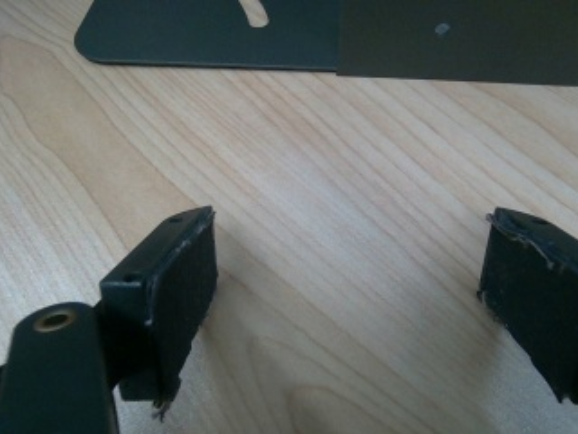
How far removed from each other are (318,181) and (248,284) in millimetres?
38

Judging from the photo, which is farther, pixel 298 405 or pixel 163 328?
pixel 298 405

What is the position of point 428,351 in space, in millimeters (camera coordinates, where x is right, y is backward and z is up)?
(34, -94, -33)

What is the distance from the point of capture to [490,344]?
0.09 metres

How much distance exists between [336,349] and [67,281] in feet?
0.24

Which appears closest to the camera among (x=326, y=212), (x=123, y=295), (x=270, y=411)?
(x=123, y=295)

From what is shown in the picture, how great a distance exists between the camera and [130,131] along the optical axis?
133 millimetres

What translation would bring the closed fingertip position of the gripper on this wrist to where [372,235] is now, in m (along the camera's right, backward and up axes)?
(0.009, 0.002, 0.001)

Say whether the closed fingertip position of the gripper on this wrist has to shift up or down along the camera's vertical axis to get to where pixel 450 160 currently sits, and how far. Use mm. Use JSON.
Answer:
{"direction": "up", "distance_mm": 24}

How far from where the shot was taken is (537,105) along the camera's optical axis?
0.13 meters

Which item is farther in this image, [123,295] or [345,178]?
[345,178]

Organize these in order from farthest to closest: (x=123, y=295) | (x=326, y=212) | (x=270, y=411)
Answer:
1. (x=326, y=212)
2. (x=270, y=411)
3. (x=123, y=295)

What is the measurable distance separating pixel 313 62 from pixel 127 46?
7.1cm

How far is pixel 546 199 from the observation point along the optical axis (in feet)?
0.37

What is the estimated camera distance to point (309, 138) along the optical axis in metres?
0.13

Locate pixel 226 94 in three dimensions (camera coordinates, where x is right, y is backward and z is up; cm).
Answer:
(-2.2, -13.9, 4.3)

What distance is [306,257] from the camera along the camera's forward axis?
0.11m

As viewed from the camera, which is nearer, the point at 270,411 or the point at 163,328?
the point at 163,328

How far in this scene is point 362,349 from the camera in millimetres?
96

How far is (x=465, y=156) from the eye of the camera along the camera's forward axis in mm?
122

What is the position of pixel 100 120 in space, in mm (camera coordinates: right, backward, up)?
(-64, -136, 33)

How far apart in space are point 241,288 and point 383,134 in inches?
2.65

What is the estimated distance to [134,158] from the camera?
0.13 meters

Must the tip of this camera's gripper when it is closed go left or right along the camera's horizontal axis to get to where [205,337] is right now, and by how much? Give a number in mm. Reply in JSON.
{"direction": "left", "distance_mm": 36}

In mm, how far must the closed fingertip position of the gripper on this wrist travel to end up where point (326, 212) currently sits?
9

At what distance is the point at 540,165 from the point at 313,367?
0.306 feet

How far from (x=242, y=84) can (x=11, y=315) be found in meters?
0.10
